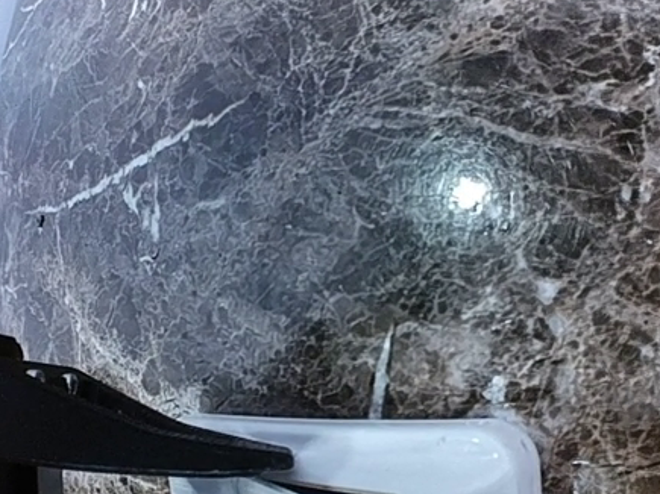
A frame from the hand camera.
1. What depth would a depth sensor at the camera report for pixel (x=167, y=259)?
20.1 centimetres
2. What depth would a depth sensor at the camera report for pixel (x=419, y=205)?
12.4 centimetres
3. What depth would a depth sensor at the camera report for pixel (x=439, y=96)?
12.2 centimetres
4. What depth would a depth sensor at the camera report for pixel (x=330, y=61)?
14.8 centimetres
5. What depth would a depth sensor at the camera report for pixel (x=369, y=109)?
13.6 centimetres
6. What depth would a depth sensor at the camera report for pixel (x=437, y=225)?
12.0 centimetres
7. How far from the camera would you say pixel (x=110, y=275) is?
23.9 centimetres
